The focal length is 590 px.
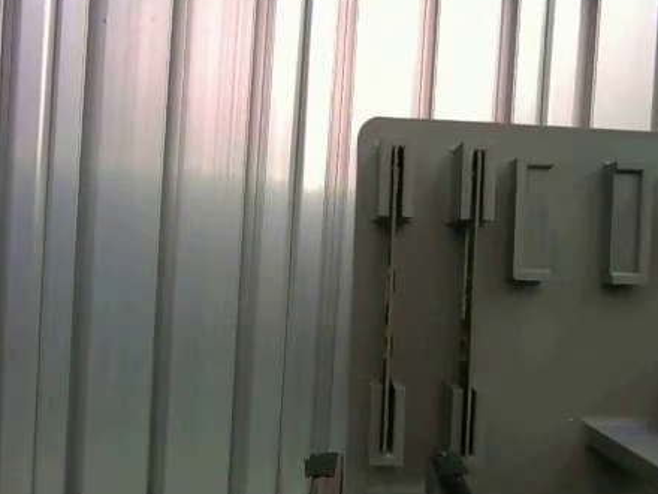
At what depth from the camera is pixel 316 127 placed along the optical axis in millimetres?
292

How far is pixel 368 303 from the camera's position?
0.277 meters

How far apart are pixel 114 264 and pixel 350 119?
0.134 meters

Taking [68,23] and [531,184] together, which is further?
[68,23]

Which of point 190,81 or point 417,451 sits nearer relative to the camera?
point 417,451

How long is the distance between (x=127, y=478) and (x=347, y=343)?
0.412 feet

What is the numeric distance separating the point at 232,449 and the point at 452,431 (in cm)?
10.8

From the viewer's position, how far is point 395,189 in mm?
261

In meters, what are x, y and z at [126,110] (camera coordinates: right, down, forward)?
(-0.098, -0.066, 0.293)

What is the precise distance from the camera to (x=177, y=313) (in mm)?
288

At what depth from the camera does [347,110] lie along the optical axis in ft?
0.960

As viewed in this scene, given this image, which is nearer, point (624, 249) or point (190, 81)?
point (624, 249)

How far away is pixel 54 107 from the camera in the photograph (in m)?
0.293

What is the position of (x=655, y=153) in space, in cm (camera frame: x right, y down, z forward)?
(15.9, -4.6, 28.2)

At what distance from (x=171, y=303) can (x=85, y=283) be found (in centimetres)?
4.2

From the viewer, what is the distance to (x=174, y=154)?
292mm

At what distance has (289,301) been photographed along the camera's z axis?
288 mm
